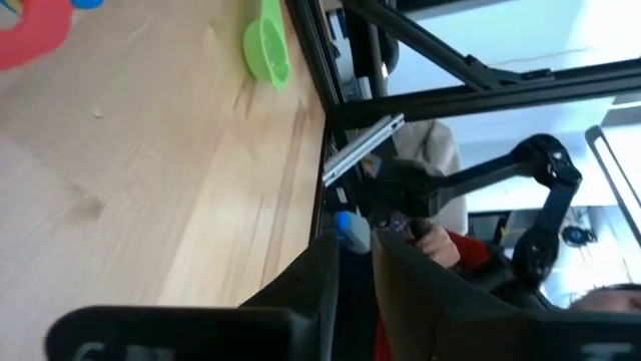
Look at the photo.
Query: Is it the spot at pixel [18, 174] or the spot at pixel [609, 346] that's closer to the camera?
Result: spot at pixel [609, 346]
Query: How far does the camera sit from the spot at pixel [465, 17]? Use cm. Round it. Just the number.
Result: 257
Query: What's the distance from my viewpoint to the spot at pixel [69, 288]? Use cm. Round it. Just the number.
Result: 11
